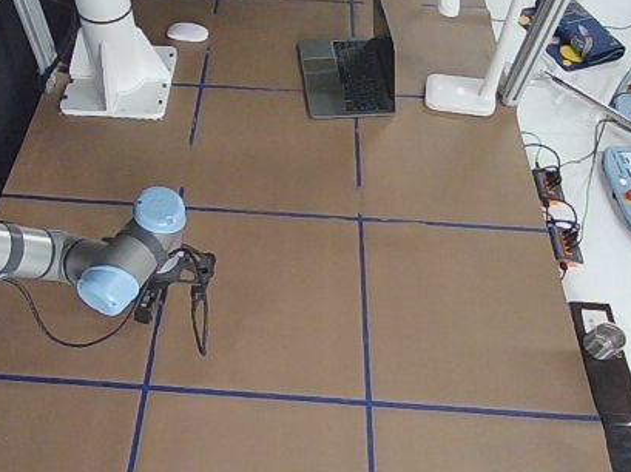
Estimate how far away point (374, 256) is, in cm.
118.2
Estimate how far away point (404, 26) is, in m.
1.629
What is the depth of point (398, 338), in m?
1.076
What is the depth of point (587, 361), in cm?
105.8
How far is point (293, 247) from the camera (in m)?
1.195
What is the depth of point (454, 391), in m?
1.019
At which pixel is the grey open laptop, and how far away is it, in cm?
(357, 76), 149.5 cm
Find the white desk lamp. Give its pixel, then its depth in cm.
(449, 94), 143.4 cm
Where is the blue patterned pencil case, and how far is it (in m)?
(582, 40), 1.709 m
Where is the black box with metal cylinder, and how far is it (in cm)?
(602, 340), 108.3 cm
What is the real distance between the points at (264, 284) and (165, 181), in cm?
34.8
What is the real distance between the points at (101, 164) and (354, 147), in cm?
59.6
